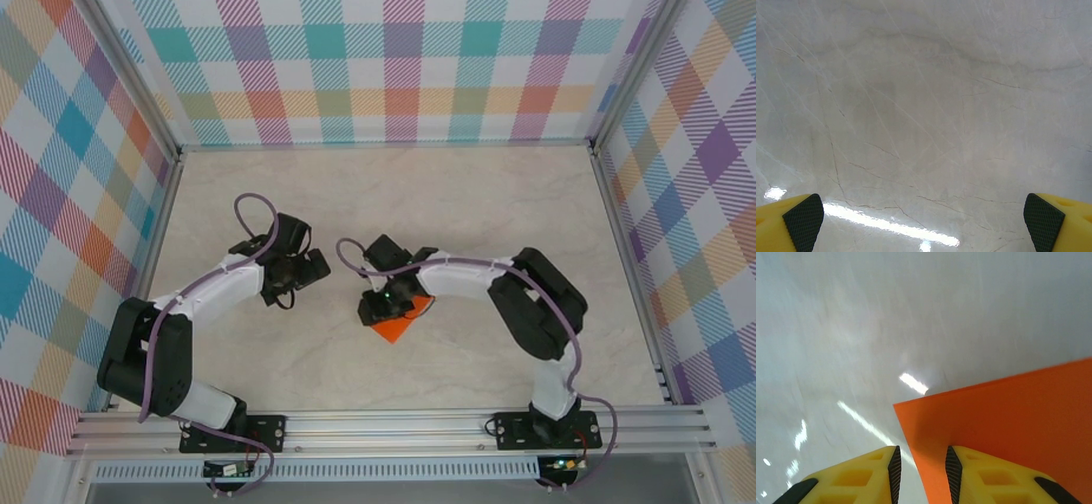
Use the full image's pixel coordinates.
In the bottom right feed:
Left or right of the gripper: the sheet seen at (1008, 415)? right
